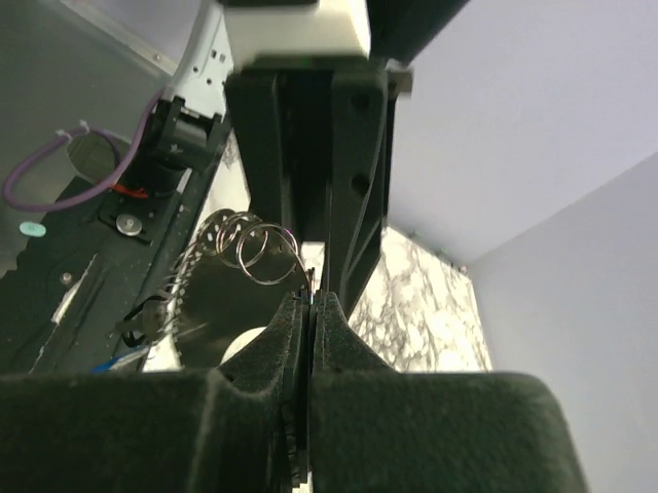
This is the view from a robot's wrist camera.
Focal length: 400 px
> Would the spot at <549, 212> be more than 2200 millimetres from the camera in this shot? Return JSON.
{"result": false}
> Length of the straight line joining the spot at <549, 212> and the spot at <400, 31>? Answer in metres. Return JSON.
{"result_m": 0.883}
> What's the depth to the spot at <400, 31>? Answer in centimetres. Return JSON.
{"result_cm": 21.2}
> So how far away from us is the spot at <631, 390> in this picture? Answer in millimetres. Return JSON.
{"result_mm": 676}
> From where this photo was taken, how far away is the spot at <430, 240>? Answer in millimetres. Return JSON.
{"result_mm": 1041}
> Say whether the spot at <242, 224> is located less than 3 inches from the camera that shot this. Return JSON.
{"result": false}
